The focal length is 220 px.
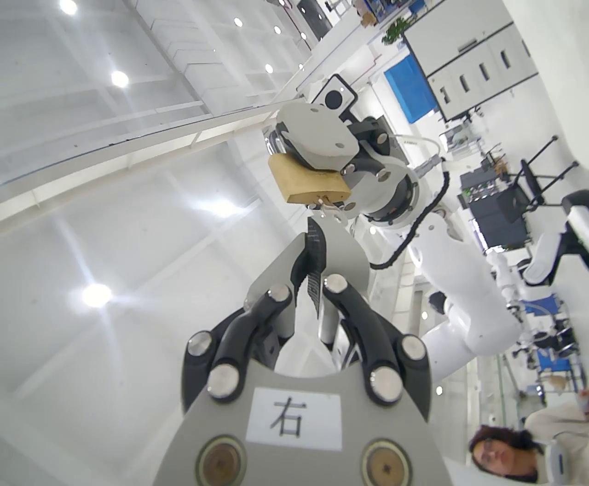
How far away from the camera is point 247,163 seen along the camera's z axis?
3912 millimetres

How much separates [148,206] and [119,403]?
2316 mm

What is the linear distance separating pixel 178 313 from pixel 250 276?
118.9cm

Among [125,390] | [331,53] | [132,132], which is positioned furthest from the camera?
[331,53]

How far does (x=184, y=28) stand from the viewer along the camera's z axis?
11.892 ft

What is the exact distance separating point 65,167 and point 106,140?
89.6 centimetres

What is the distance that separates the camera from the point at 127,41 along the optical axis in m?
3.206

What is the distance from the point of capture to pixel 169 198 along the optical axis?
3.065 m

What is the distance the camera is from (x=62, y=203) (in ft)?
7.056

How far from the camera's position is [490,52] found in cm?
139.5

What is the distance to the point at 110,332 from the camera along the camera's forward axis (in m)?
2.251

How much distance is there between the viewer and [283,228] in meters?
4.194

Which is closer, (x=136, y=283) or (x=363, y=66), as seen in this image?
(x=136, y=283)

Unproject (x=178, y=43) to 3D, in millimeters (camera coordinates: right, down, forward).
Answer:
(-2055, -3270, 3517)

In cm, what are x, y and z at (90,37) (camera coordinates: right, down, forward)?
(-310.6, -291.7, 281.1)

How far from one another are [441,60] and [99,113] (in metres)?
3.995

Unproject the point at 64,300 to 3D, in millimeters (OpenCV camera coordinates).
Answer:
(-2400, 700, 2034)

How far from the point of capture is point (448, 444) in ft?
11.814

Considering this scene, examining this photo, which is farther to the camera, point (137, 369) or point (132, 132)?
point (132, 132)

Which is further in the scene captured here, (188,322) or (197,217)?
(197,217)

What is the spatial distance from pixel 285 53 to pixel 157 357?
6717mm

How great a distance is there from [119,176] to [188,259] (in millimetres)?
1365

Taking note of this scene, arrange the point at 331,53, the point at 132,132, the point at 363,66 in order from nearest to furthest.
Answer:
the point at 132,132, the point at 331,53, the point at 363,66
